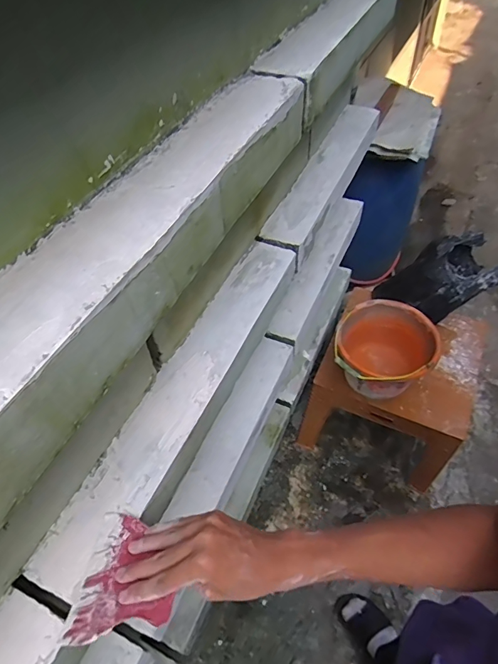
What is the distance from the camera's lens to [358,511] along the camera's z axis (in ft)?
4.799

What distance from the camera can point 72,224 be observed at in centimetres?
35.8

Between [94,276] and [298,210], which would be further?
[298,210]

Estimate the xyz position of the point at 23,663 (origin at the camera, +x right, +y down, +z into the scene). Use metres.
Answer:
(-0.211, 0.310, 0.393)

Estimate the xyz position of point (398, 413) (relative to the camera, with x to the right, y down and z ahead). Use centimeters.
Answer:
(43.7, 23.8, 122.8)

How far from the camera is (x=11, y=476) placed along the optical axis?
0.893ft

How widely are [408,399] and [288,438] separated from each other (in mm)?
546

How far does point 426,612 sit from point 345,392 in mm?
764

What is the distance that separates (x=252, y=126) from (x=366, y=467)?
1.409m

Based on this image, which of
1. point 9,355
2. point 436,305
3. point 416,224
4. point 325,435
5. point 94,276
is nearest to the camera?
point 9,355

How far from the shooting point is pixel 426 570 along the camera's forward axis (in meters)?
0.407

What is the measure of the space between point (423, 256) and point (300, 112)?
840mm

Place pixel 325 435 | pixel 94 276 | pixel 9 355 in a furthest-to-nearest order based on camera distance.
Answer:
pixel 325 435
pixel 94 276
pixel 9 355

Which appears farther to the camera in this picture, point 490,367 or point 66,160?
point 490,367

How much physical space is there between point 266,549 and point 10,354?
0.296 meters

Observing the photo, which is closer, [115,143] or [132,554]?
[115,143]

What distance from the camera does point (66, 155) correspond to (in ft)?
1.138

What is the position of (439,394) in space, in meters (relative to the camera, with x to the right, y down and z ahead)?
(0.569, 0.187, 1.250)

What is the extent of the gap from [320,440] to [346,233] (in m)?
0.818

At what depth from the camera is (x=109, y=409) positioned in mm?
508

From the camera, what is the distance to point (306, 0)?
65.2cm

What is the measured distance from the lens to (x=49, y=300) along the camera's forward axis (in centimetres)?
30.2

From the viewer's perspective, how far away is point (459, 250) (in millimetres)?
1257
